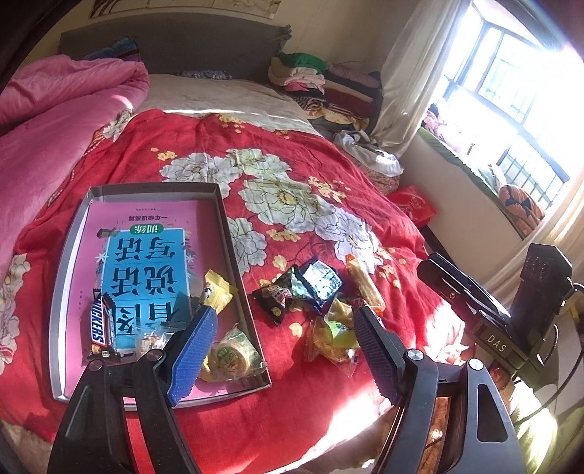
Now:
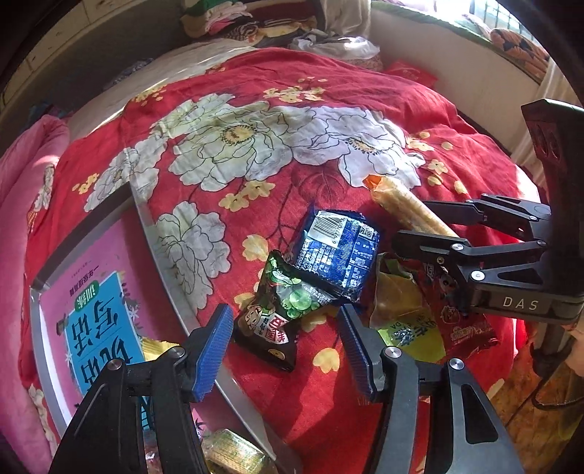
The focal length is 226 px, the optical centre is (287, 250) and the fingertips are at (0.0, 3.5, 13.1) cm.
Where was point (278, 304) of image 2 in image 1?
[290, 286]
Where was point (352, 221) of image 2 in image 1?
[332, 271]
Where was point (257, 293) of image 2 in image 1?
[276, 281]
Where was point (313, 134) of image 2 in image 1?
[329, 222]
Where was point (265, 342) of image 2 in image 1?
[274, 302]
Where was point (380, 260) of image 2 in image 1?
[337, 294]
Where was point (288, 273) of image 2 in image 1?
[297, 277]
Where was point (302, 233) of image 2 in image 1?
[308, 265]
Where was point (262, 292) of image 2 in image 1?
[281, 281]
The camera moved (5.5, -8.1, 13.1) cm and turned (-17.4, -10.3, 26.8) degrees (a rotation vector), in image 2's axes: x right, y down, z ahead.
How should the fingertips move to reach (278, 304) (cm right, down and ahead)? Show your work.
Same point in image 1: (290, 286)
Lens distortion: small
Corrected for the turn = (290, 286) rotated by (17.4, 10.3, -26.8) degrees = (330, 204)
Disparity in y = 204 - 304 = -100 px
Pixels from centre = 204 - 250 = -46 px
Depth = (focal length · move down - pixels from centre · move ahead) / disparity = (226 · (-8.1) - (-46) · 13.1) / (-100) = (-1830.6 - (-602.6)) / (-100) = -1228 / (-100) = 12.3 cm
Right of the camera = (x - centre x) · depth / focal length = (278 - 287) · 12.3 / 226 = -0.5 cm
Down from the camera = (y - centre y) · depth / focal length = (304 - 250) · 12.3 / 226 = 2.9 cm
From the fingertips = (right, down, depth) - fingertips = (-0.5, 2.9, 12.3) - (0.0, 3.5, 13.1) = (-0.5, -0.6, -0.8) cm
Is that point where the fingertips would close? yes
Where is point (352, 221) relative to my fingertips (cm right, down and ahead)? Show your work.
Same point in image 1: (332, 271)
Lens distortion: small
Corrected for the turn = (332, 271) rotated by (17.4, 10.3, -26.8) degrees = (366, 168)
Disparity in y = 168 - 221 = -53 px
Pixels from centre = 168 - 250 = -82 px
Depth = (focal length · move down - pixels from centre · move ahead) / disparity = (226 · (-8.1) - (-82) · 13.1) / (-53) = (-1830.6 - (-1074.2)) / (-53) = -756.4 / (-53) = 14.3 cm
Right of the camera ≈ 4.3 cm
Down from the camera ≈ -1.8 cm
From the fingertips = (right, down, depth) - fingertips = (4.3, -1.8, 14.3) - (0.0, 3.5, 13.1) = (4.3, -5.3, 1.2) cm
Is that point where the fingertips would close? no
